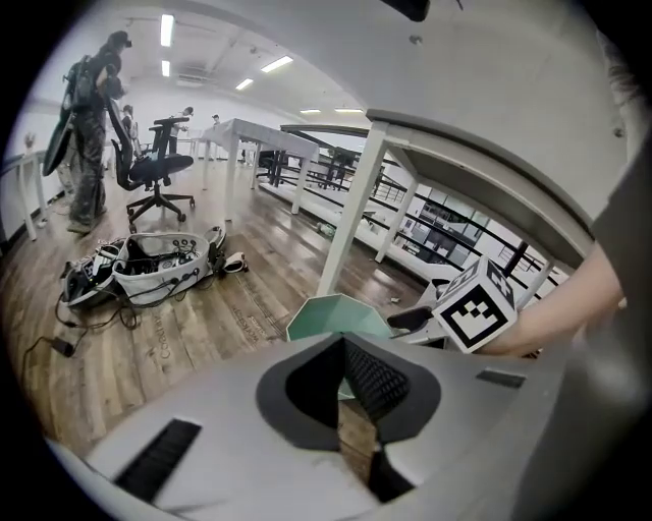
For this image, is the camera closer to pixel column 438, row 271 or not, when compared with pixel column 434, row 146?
nope
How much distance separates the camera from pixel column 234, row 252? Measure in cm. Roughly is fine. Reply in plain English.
77 centimetres from the camera.
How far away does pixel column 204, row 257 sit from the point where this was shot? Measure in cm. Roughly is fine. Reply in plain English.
About 53 centimetres from the camera.
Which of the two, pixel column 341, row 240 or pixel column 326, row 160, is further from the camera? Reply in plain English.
Pixel column 326, row 160, by depth.
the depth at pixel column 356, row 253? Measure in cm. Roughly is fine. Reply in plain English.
Roughly 118 centimetres.
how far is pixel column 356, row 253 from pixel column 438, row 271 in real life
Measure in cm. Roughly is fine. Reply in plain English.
~72 centimetres
